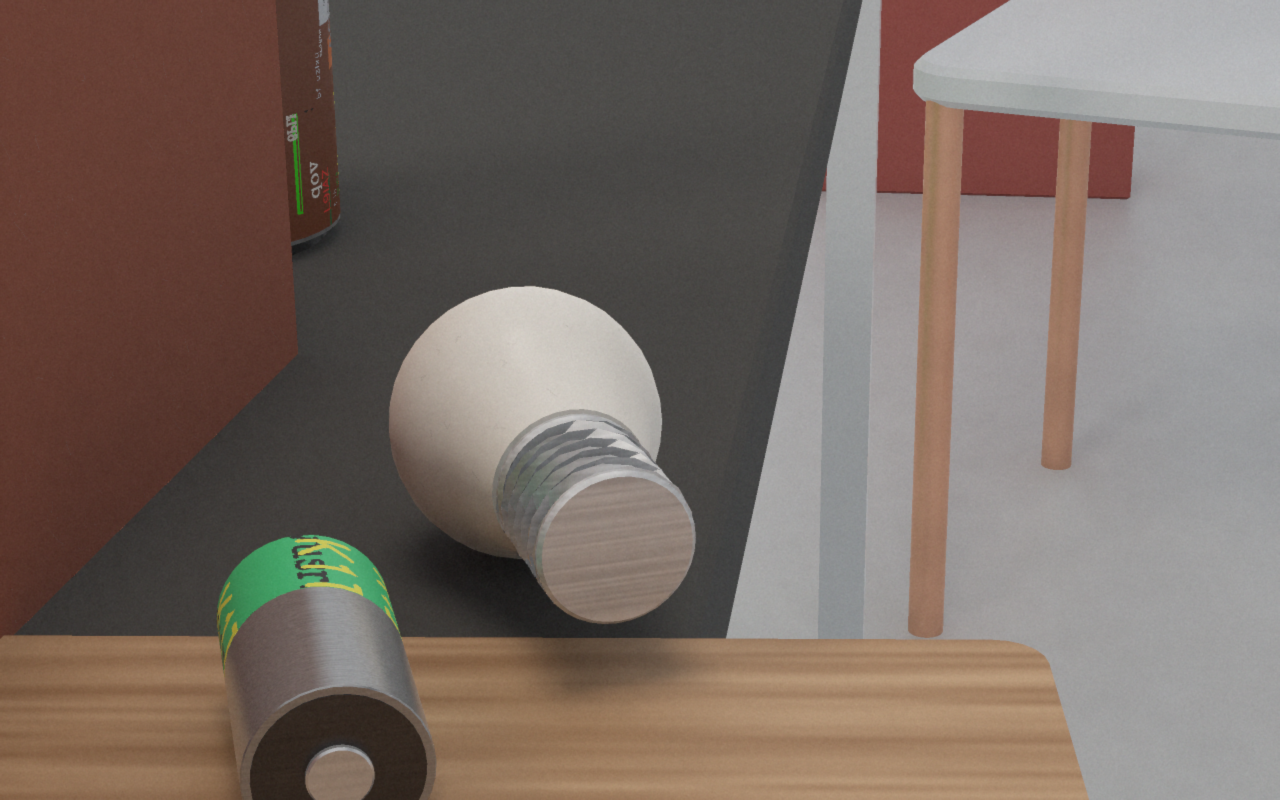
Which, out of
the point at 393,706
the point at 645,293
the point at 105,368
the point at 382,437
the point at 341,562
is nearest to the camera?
the point at 393,706

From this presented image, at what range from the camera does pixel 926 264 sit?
176.9 centimetres

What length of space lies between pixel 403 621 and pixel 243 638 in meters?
0.059

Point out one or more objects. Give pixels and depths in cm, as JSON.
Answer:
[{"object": "bulb", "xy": [544, 449], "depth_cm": 36.3}]

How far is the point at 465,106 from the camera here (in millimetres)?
718

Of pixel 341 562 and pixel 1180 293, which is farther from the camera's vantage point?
pixel 1180 293

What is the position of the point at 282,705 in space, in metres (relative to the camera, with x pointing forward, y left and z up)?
(0.307, 0.046, -0.040)

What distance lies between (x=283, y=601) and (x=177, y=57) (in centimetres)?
14.2

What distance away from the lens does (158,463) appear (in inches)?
17.25

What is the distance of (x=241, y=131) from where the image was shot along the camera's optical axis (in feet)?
1.538

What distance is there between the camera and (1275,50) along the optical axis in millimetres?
1751

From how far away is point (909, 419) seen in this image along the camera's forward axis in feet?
7.610

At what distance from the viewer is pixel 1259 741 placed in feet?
5.618

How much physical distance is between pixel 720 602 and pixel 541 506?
0.081m

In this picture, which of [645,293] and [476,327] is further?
[645,293]

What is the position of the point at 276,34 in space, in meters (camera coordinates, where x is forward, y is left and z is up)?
(0.485, 0.075, 0.075)

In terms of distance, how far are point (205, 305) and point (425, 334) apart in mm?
77

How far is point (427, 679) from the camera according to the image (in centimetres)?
36.5
